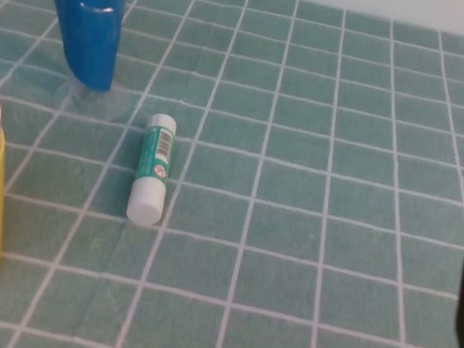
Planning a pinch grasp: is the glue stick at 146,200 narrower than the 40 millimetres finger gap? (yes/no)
Yes
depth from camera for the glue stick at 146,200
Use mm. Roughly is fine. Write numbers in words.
Three hundred fifty-four millimetres
